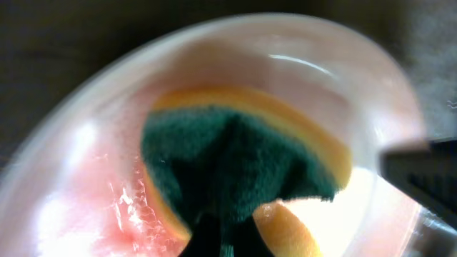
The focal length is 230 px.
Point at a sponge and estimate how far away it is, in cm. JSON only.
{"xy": [237, 154], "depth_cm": 9.7}
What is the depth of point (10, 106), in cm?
7.3
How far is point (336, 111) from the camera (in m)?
0.12
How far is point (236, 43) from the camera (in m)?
0.09
